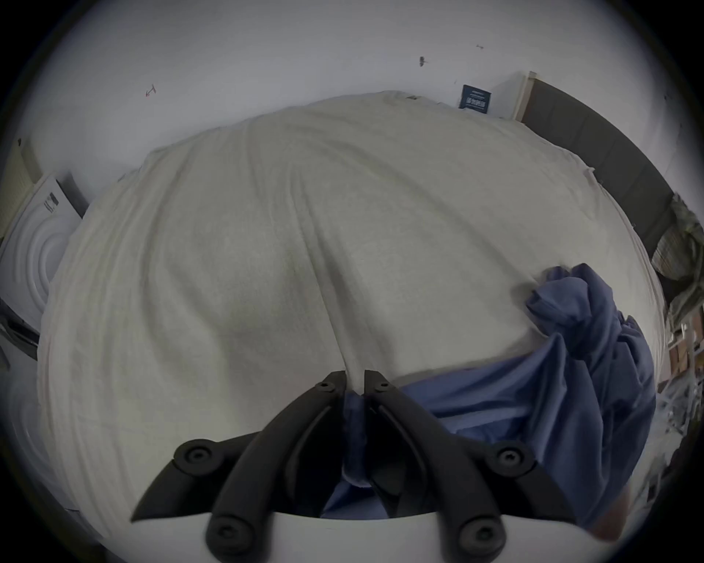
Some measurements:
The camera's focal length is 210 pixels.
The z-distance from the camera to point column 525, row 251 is 18 cm.
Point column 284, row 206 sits 20 cm from the camera.
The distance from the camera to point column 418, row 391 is 12 cm.
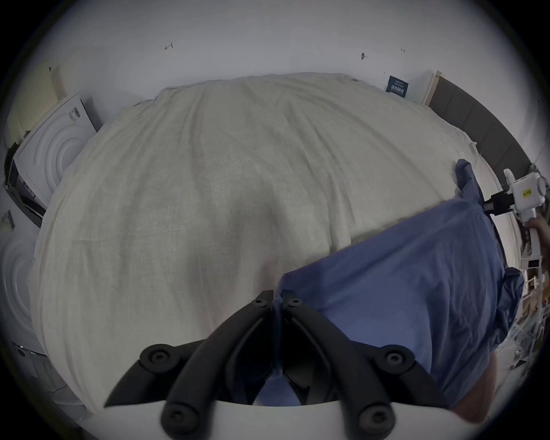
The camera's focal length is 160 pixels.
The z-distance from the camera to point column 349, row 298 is 12 cm.
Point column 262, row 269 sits 13 cm from the camera.
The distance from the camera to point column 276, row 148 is 20 cm.
